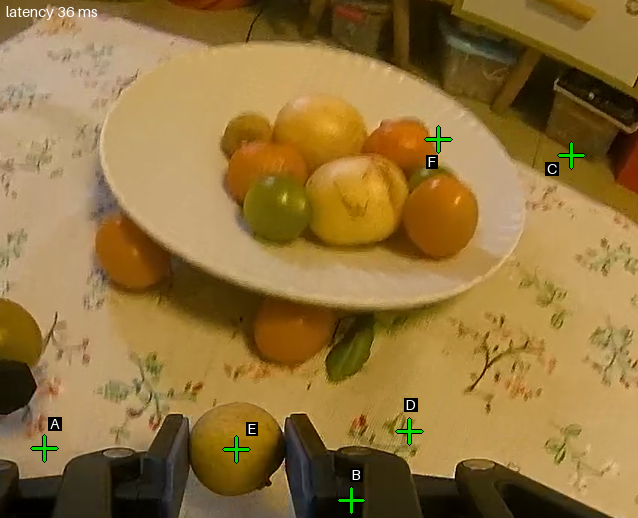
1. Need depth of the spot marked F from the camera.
approximately 31.1 cm
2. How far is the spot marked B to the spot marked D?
approximately 11.8 cm
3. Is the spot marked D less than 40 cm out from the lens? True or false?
true
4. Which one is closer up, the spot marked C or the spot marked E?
the spot marked E
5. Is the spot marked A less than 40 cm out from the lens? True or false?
true
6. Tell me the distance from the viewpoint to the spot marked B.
approximately 9.4 cm
